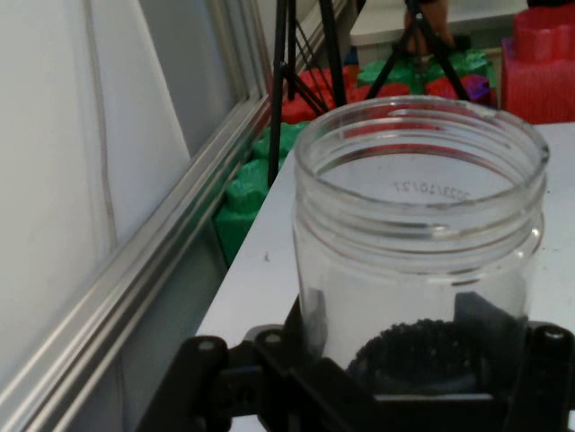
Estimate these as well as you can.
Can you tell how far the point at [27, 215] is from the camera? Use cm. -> approx. 60.9 centimetres
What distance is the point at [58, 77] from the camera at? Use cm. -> approx. 65.9 centimetres
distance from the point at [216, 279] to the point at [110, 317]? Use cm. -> approx. 44.9 centimetres
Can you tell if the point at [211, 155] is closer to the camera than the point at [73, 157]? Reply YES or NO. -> NO
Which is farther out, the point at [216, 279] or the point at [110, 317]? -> the point at [216, 279]
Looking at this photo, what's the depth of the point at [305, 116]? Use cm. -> approx. 107.5 centimetres
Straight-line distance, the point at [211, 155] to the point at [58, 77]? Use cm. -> approx. 30.0 centimetres
